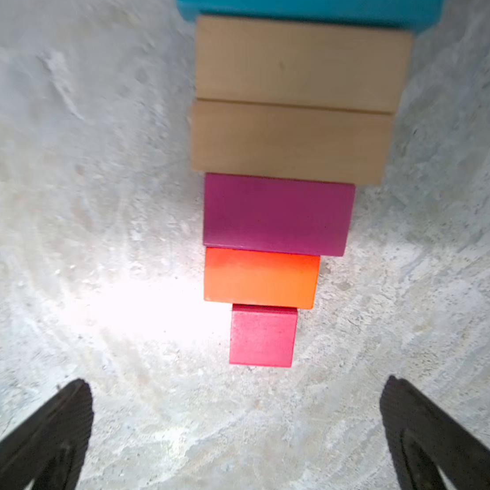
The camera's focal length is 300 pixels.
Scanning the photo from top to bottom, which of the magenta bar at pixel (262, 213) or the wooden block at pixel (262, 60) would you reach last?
The magenta bar.
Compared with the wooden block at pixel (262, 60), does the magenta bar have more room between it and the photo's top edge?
Yes.
